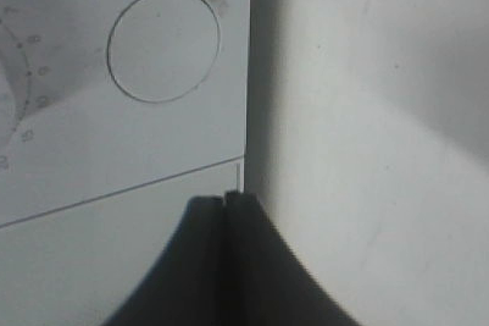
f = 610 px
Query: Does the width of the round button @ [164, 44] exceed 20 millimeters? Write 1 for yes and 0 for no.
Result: 1
